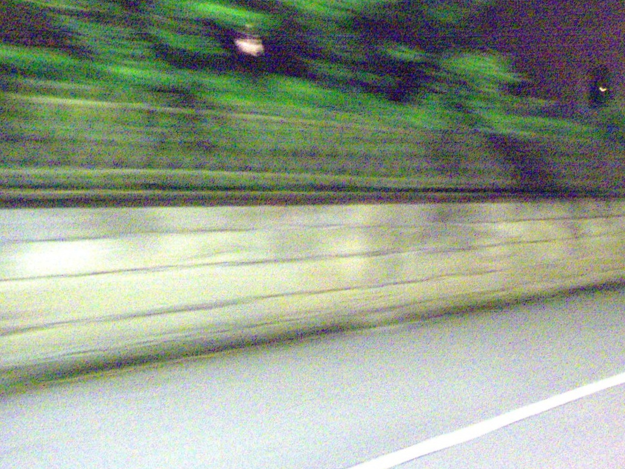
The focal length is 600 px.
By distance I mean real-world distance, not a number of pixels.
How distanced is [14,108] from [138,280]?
1647 millimetres

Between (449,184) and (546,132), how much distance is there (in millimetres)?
2280

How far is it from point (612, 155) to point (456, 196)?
4.28 meters

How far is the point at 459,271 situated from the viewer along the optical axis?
7676 millimetres

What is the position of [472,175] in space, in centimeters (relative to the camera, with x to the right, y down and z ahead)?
(225, -79, 820)

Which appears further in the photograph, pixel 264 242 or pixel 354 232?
pixel 354 232

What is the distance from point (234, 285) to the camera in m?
5.98

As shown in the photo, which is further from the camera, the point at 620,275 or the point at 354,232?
the point at 620,275

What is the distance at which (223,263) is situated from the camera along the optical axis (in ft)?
19.5

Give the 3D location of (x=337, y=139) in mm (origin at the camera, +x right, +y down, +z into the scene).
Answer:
(313, -1100, 7201)

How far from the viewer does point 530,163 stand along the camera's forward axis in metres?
8.58

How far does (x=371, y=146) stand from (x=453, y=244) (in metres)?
1.61

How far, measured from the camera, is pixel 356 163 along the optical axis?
24.1ft

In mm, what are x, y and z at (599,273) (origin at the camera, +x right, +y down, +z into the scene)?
(4796, 650, 9534)

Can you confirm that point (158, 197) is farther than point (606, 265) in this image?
No

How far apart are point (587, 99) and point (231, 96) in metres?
12.8

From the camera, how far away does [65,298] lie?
521cm

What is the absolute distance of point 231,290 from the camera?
595 centimetres

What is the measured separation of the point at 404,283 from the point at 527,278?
7.84 ft

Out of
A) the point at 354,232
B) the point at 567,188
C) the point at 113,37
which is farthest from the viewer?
the point at 567,188

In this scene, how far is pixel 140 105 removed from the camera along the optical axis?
559 cm

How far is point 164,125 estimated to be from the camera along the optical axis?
6.03 m

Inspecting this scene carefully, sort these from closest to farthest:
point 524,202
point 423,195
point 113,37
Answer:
1. point 113,37
2. point 423,195
3. point 524,202
